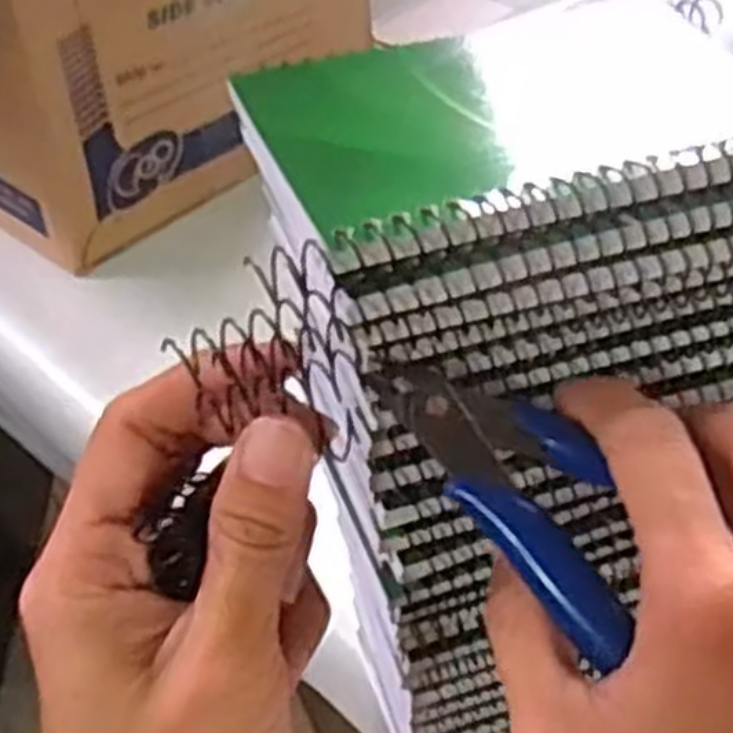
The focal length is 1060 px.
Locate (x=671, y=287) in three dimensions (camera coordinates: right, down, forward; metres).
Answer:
(0.077, -0.020, 0.261)

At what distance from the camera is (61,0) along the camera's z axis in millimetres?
572

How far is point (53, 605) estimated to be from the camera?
0.231 metres

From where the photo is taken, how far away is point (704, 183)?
0.238m

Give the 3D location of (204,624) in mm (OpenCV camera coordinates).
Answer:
(-33, 53, 227)

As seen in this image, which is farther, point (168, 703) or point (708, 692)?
point (168, 703)

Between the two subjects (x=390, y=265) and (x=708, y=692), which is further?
(x=390, y=265)

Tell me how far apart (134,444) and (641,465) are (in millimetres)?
109

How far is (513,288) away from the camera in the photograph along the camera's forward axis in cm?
23.8

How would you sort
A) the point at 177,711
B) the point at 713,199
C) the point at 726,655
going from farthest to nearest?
1. the point at 713,199
2. the point at 177,711
3. the point at 726,655

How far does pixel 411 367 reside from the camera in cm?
25.0

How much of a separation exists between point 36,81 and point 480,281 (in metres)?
0.429

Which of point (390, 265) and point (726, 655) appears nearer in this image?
point (726, 655)

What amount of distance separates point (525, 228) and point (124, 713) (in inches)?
5.11

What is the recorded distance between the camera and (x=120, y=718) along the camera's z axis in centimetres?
22.2

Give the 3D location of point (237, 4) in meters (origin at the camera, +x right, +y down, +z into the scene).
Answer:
(-0.080, -0.226, 0.655)

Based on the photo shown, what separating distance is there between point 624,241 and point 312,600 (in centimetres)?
11.1

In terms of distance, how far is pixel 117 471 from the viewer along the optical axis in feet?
0.778

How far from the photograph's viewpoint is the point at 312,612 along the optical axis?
252 mm

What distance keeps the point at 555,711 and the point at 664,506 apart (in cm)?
4.7

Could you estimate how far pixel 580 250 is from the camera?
0.238 meters

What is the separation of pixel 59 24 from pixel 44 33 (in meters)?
0.010

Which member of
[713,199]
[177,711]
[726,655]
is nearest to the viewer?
[726,655]
